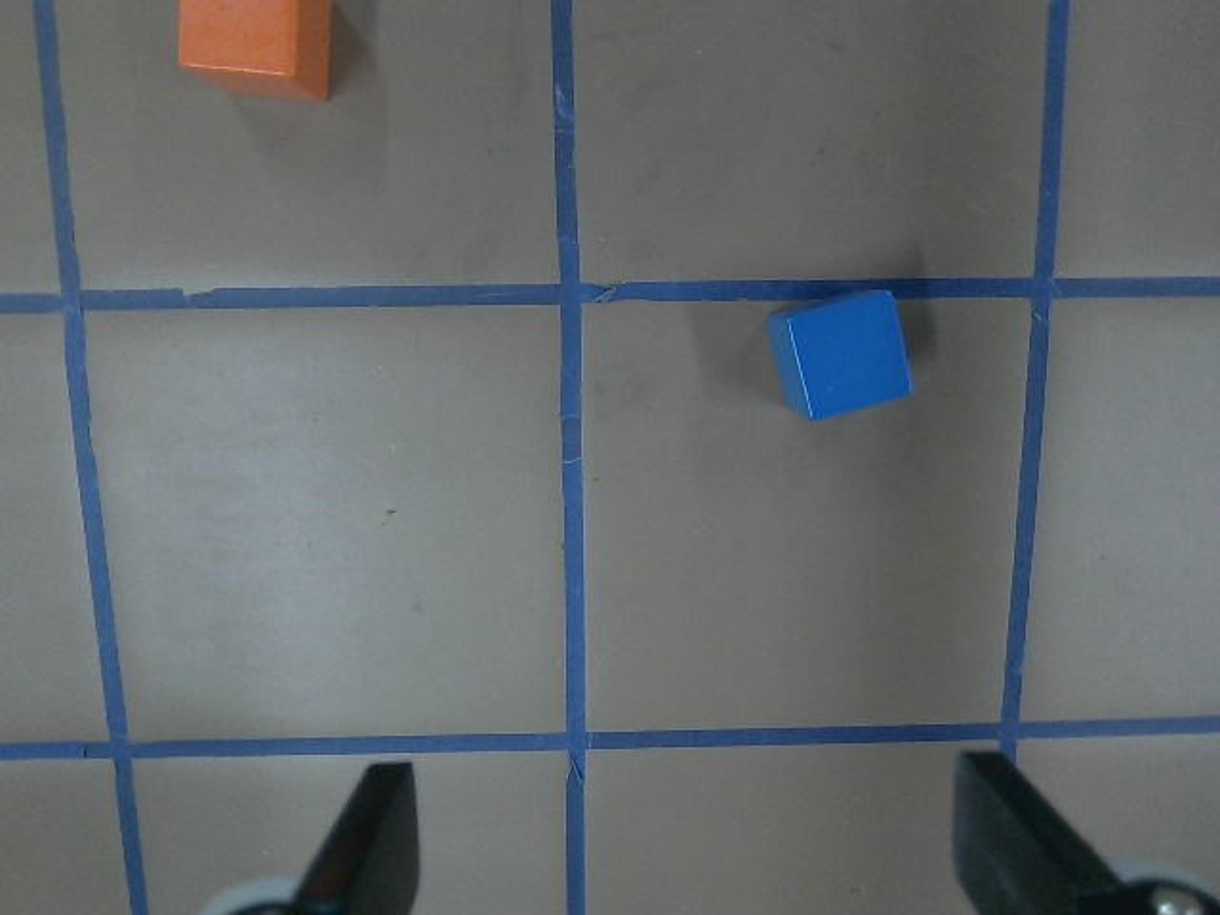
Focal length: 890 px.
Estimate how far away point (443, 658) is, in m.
0.474
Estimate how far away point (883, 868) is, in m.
0.502
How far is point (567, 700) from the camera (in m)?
0.480
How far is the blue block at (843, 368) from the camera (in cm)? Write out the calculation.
Actual size ≈ 5.0 cm
Edge pixels: (829, 301), (853, 409)
Apparent size = √((853 − 829)² + (409 − 301)²) = 111 px
Distance = focal length × actual size / apparent size = 890 × 5.0 / 111 = 40.1 cm
